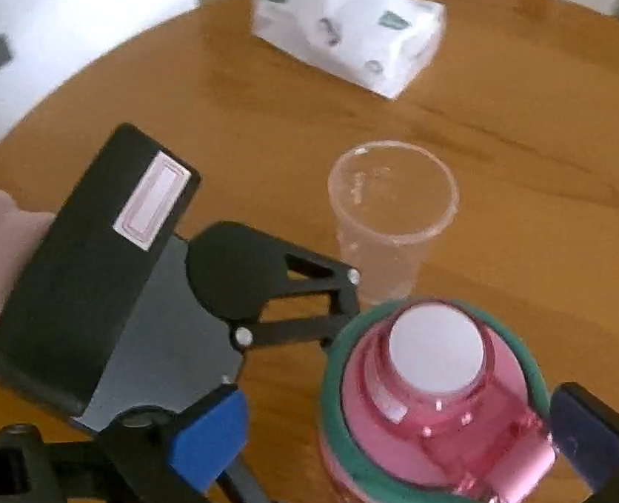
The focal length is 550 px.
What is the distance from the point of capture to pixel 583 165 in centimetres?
42.1

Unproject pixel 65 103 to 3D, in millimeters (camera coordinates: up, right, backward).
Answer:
(135, -225, -457)

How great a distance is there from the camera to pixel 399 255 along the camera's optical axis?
11.78 inches

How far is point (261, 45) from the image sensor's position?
49.6 centimetres

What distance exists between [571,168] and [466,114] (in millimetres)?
101

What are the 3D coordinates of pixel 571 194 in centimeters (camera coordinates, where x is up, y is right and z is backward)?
(4.8, 20.7, -40.3)

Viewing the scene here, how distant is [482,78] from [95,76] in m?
0.361

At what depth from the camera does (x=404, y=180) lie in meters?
0.317

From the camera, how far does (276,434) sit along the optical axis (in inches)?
11.87

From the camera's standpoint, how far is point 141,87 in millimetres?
463

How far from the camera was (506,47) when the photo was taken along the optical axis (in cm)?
51.1

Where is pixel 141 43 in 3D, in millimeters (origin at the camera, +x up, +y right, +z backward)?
(204, -171, -502)

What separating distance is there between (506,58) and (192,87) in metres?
0.300

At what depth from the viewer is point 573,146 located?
433mm

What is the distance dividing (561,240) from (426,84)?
187 mm

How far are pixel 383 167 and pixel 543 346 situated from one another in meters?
0.154

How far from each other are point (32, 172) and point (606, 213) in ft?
1.523

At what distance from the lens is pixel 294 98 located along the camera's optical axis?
0.453m
